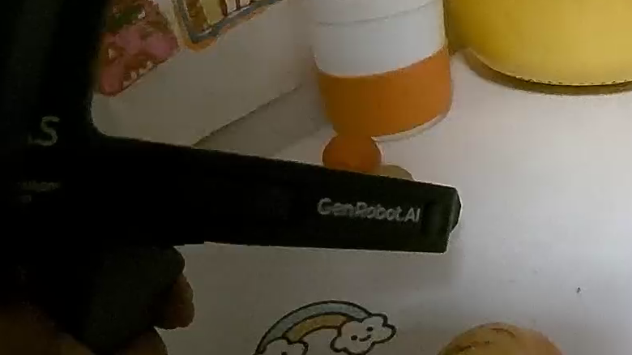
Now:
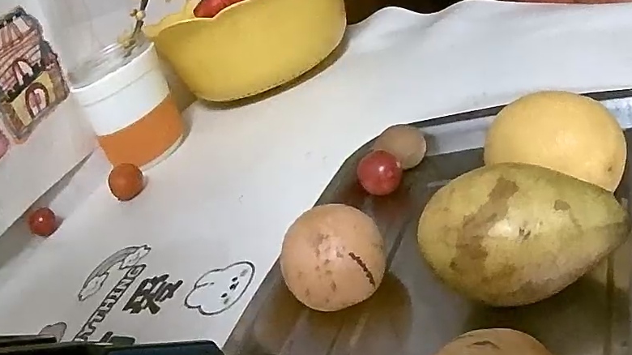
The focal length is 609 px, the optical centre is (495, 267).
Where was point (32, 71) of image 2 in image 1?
out of view
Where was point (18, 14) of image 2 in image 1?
out of view
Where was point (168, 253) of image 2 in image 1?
out of view
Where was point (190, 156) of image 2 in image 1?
[461, 151]
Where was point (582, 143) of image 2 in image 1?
out of view
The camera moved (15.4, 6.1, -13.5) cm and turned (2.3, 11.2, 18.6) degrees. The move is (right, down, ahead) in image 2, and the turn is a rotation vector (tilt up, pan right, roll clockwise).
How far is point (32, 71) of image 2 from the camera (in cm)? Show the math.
In image 1: out of view, so can't triangulate
Depth ≈ 37.8 cm
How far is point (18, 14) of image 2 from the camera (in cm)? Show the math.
In image 1: out of view, so can't triangulate
Depth ≈ 35.4 cm
